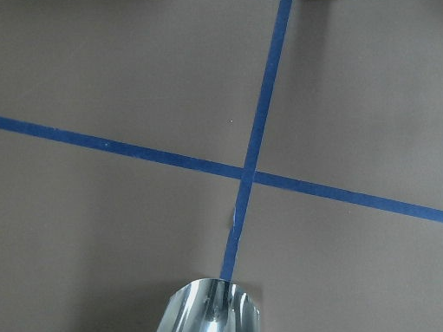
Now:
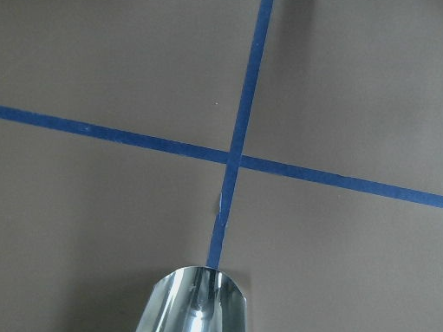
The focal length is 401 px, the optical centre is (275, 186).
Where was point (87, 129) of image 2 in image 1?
[107, 145]
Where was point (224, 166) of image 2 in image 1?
[239, 181]
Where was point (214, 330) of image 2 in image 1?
out of view
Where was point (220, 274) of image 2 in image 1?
[234, 286]
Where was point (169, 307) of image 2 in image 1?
[184, 318]
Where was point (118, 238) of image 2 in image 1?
[135, 250]
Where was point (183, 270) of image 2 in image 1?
[198, 282]
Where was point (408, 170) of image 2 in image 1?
[417, 187]
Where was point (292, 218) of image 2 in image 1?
[303, 232]
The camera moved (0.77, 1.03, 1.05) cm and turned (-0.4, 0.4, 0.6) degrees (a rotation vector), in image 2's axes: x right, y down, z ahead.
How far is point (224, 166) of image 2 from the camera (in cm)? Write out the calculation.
In image 1: (239, 181)
Lens distortion: small
Corrected for the turn = (239, 181) rotated by (0.4, -0.4, -0.6) degrees = (236, 179)
Parallax in y = 179 - 166 = 13 px
Pixels from centre = 179 - 186 = -7 px
Depth = (focal length × move down - pixels from centre × move ahead) / parallax = (401 × 1.03 - (-7) × 1.05) / 13 = (413.03 - (-7.35)) / 13 = 420.38 / 13 = 32.3 cm
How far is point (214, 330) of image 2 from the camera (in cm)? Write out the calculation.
In image 1: out of view, so can't triangulate
Estimated depth ≈ 30.8 cm
